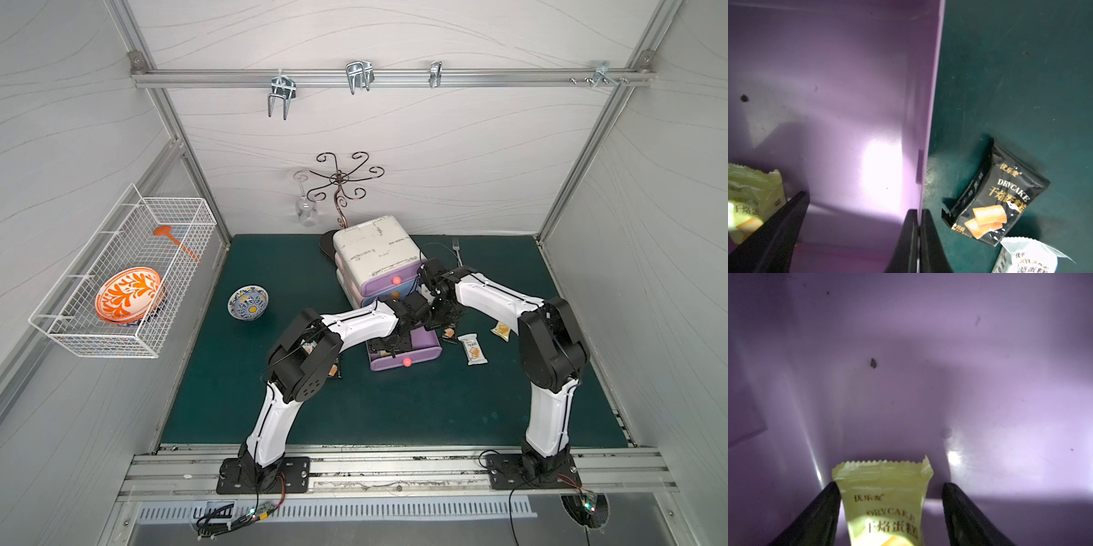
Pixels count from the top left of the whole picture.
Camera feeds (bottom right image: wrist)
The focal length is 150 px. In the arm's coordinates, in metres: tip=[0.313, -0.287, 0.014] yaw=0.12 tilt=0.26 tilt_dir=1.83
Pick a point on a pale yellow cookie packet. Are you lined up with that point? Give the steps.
Pale yellow cookie packet: pixel (884, 500)
Spot straight below the gripper: (892, 493)
Gap right in the image ≈ -0.003 m
Gap up in the image ≈ 0.004 m
Image right, in the arm's axes = (cos(yaw), sin(yaw)) = (cos(0.12), sin(0.12)) = (0.993, 0.120)
Image up, in the arm's axes = (-sin(yaw), cos(yaw)) = (-0.120, 0.993)
Move = gap right × image right + gap up × image up = -0.003 × (0.993, 0.120) + 0.004 × (-0.120, 0.993) = (-0.003, 0.004) m
Target = tip + move = (0.313, -0.287) + (-0.003, 0.004) = (0.310, -0.283) m
Distance to move = √((-0.003)² + 0.004²) = 0.005 m
Lined up (within 0.02 m)? 0.005 < 0.02, so yes
